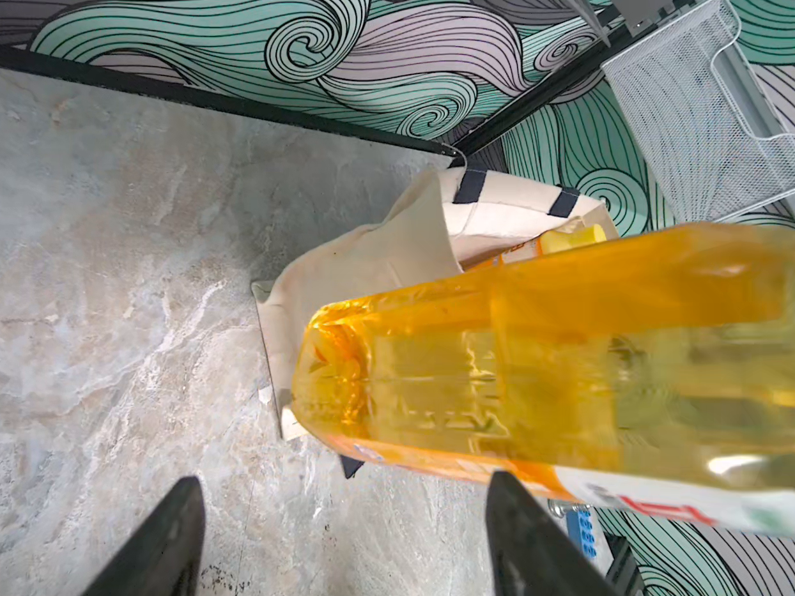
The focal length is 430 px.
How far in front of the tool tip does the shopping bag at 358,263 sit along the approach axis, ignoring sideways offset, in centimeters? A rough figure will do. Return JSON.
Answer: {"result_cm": 22}
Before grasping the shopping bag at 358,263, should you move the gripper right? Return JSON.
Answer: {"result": true}
